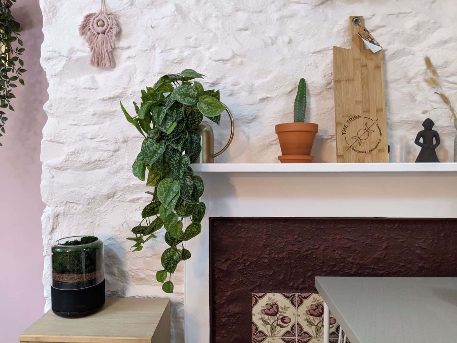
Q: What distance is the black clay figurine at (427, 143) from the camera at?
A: It's 1.45 m away.
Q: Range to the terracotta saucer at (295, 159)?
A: Roughly 1.43 m.
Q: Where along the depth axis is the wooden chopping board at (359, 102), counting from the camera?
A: It's roughly 1.50 m from the lens.
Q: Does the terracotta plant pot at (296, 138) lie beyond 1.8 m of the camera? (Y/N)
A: N
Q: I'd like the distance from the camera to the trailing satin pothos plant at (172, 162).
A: Maybe 1.33 m.
